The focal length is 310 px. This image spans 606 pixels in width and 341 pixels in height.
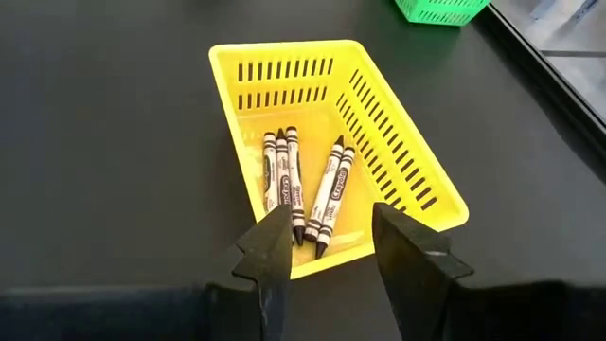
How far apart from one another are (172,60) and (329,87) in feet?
0.45

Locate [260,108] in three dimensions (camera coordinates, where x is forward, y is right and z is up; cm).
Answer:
(24.3, -3.3, 4.7)

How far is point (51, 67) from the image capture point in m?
0.23

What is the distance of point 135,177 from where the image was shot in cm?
19.9

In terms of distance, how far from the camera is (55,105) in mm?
215

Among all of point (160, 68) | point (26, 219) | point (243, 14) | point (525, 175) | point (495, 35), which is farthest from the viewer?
point (495, 35)

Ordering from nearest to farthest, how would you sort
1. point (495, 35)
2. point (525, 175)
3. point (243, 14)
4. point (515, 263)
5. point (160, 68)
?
1. point (515, 263)
2. point (160, 68)
3. point (525, 175)
4. point (243, 14)
5. point (495, 35)

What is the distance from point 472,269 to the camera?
0.201ft

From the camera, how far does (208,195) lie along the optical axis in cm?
20.3

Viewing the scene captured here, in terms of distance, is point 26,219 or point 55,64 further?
point 55,64

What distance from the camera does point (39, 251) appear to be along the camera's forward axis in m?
0.16

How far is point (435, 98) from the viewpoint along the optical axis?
1.024 ft

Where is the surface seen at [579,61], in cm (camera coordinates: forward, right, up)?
(230.6, 208.4, 80.9)

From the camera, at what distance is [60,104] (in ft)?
0.71

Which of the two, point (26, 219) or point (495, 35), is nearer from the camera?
point (26, 219)

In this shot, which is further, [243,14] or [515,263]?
[243,14]

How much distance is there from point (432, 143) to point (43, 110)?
30.2 cm

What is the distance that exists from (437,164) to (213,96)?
0.580 feet

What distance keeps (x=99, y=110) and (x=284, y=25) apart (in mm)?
198

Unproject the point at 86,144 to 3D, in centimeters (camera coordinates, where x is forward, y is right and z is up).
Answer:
(20.4, -14.4, 1.6)

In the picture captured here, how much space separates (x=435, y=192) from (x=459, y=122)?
0.502 feet

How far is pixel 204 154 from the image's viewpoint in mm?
219

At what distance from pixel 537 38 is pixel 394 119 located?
9.648 feet
